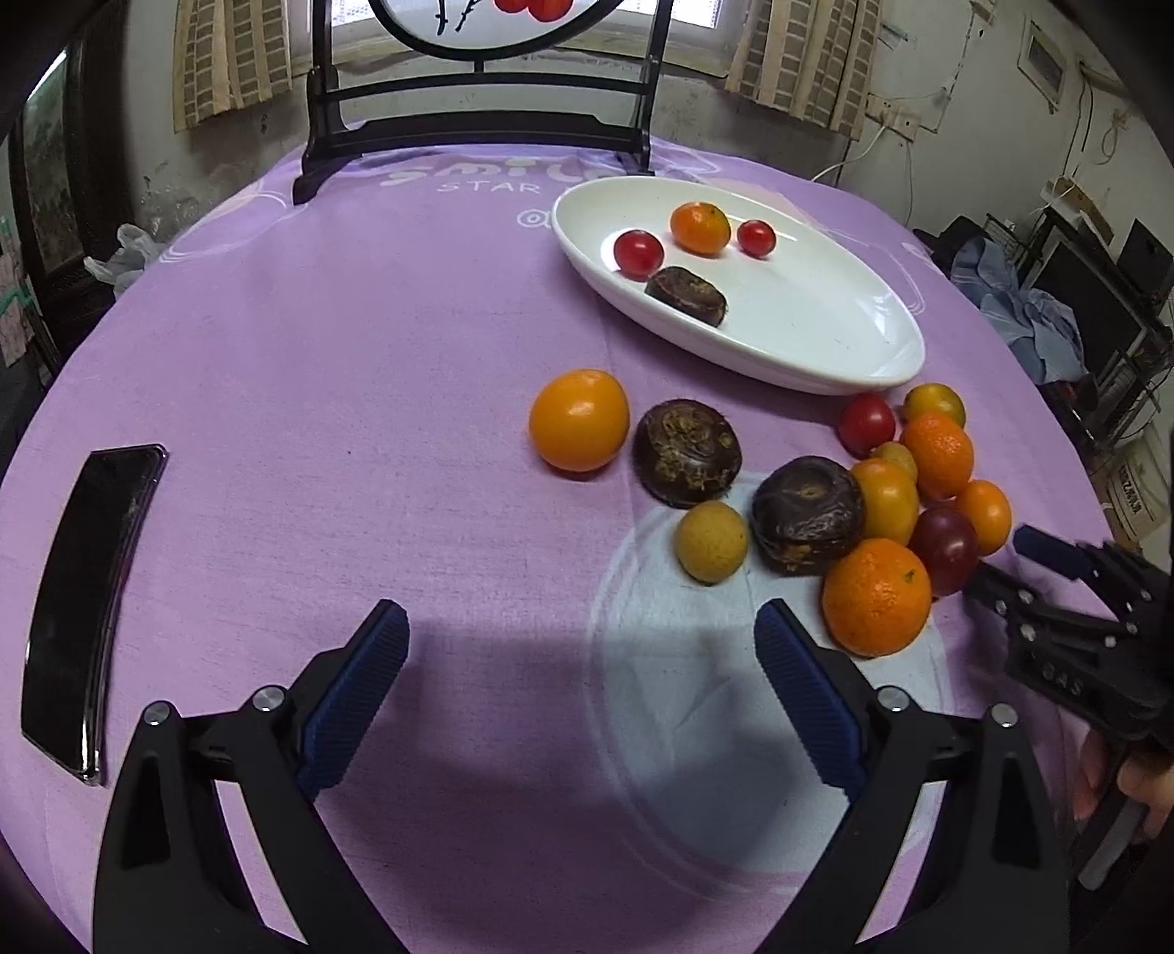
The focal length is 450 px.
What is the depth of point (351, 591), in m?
0.132
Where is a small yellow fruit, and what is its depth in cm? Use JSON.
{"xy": [711, 538], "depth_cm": 13.9}
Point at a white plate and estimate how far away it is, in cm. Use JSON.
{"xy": [813, 319], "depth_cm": 25.6}
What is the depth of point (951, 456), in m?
0.162
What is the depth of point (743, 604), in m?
0.147
